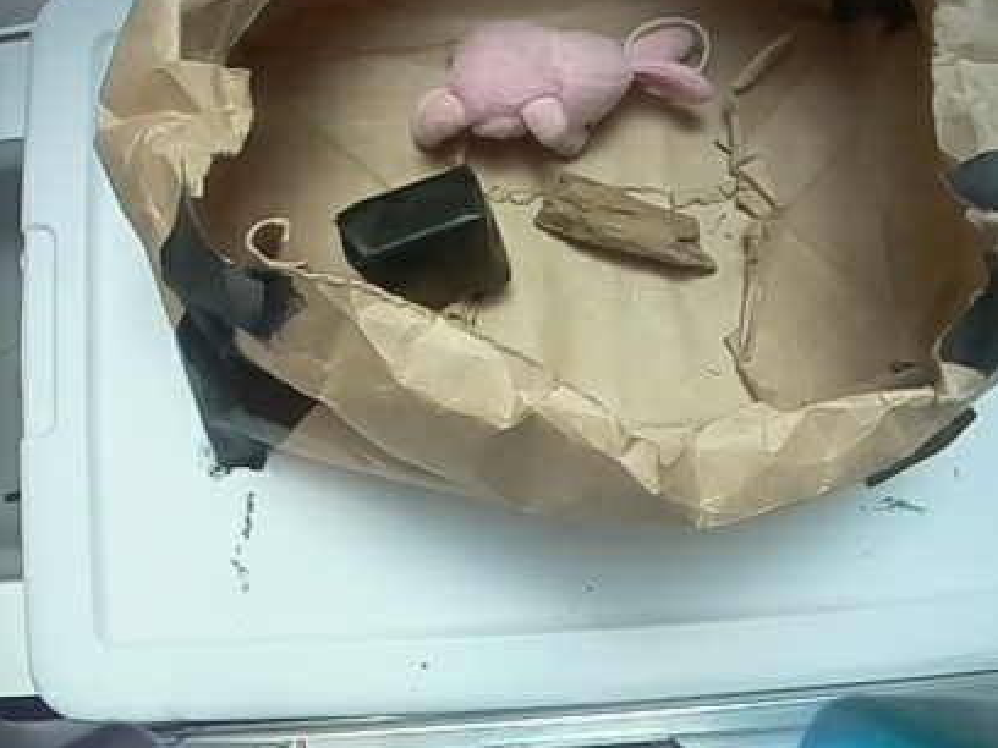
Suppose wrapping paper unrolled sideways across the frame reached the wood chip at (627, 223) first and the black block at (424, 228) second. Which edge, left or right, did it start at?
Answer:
right
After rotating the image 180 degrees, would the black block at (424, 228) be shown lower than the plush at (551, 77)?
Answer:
no
